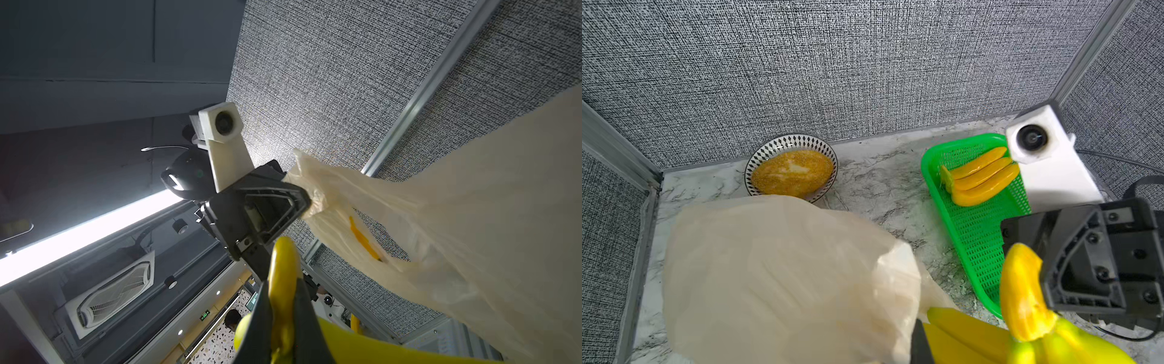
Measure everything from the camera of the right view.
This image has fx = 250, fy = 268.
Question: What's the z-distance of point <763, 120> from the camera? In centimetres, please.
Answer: 63.7 centimetres

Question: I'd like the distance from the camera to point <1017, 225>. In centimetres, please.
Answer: 17.9 centimetres

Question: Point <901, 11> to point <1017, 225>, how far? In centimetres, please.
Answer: 49.3 centimetres

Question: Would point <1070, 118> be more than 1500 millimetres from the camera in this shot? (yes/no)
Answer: no

